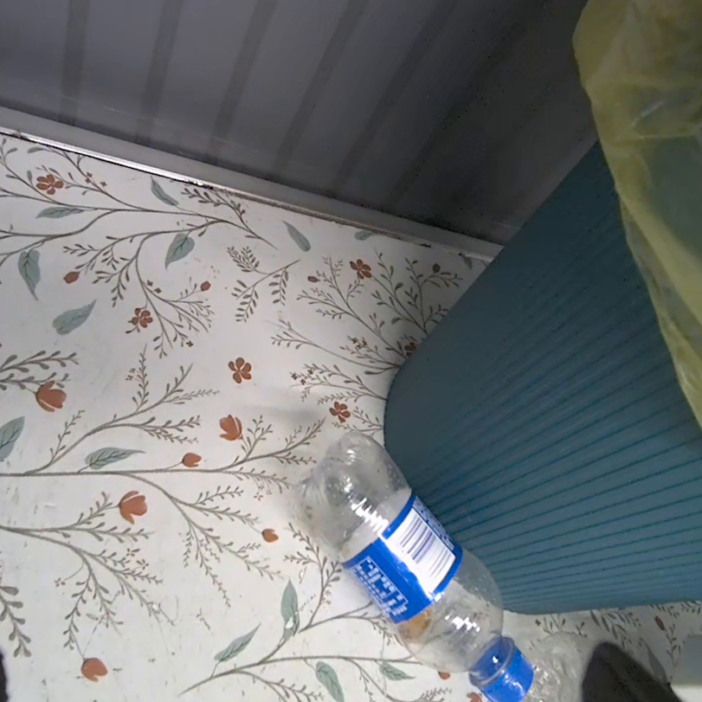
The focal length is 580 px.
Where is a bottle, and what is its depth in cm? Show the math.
Location: (374, 525)
Edges: (409, 650), (491, 575)
Span in the image = sqrt((491 - 409)^2 + (650 - 575)^2) = 111 px
Real span: about 5.7 cm
Depth = focal length * real span / span in the image = 580 * 5.7 / 111 = 29.8 cm
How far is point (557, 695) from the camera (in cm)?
36.5
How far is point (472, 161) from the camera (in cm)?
50.9
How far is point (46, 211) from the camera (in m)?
0.380
